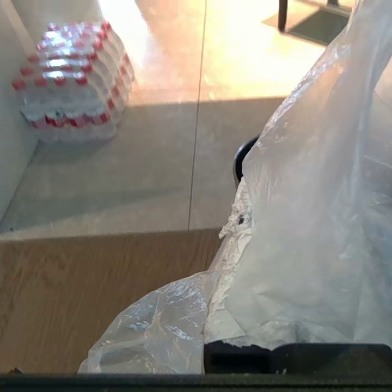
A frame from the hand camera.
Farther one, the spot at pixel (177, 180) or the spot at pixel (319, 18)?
The spot at pixel (319, 18).
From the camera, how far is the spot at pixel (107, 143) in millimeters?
Roughly 1184 millimetres.
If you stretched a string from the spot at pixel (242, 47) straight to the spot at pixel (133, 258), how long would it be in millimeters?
Roughly 1014 millimetres.
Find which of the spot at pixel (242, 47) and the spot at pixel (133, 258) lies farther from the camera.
The spot at pixel (242, 47).
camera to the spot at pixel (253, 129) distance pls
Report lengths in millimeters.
Roughly 1124 millimetres.
